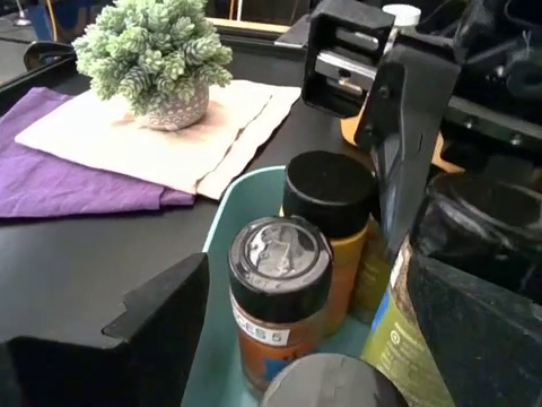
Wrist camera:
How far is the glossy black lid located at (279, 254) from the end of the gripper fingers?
The gap is 4 centimetres.
